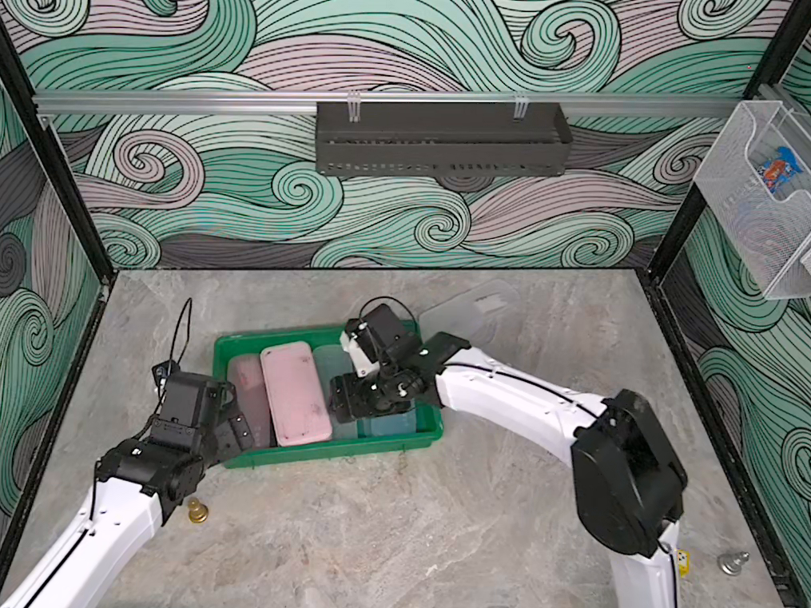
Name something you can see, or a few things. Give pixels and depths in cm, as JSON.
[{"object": "small silver weight", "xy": [729, 563], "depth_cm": 83.1}, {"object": "blue red item in bin", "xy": [775, 172], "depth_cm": 85.6}]
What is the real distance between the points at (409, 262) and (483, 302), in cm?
19.1
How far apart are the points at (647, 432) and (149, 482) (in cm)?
46.4
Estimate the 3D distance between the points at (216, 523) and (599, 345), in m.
0.766
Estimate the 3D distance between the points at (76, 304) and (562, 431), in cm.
99.6
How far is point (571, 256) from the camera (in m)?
1.264
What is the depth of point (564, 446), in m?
0.538
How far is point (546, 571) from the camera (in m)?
0.842
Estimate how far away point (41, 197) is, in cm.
104.6
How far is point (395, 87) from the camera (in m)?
0.968
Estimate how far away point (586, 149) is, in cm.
104.3
